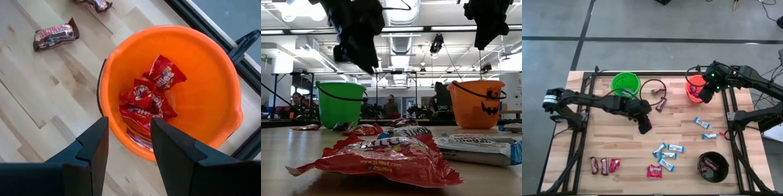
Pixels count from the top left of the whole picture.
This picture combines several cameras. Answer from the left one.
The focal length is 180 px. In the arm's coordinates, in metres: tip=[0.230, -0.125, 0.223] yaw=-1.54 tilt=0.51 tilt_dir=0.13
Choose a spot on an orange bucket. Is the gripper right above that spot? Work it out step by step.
Orange bucket: pixel (217, 76)
Where the gripper would land: (130, 125)
Gap right in the picture ≈ 0.112 m
Gap up in the picture ≈ 0.063 m
Picture right, in the arm's axes = (cos(yaw), sin(yaw)) = (cos(-1.54), sin(-1.54)) = (0.031, -1.000)
Picture up, in the arm's axes = (-sin(yaw), cos(yaw)) = (1.000, 0.031)
Move = gap right × picture right + gap up × picture up = 0.112 × (0.031, -1.000) + 0.063 × (1.000, 0.031) = (0.066, -0.110) m
New position = tip + move = (0.230, -0.125) + (0.066, -0.110) = (0.296, -0.235) m
Length of the move = √(0.066² + (-0.110)²) = 0.128 m
Lined up (within 0.02 m)? 0.128 ≥ 0.02, so no
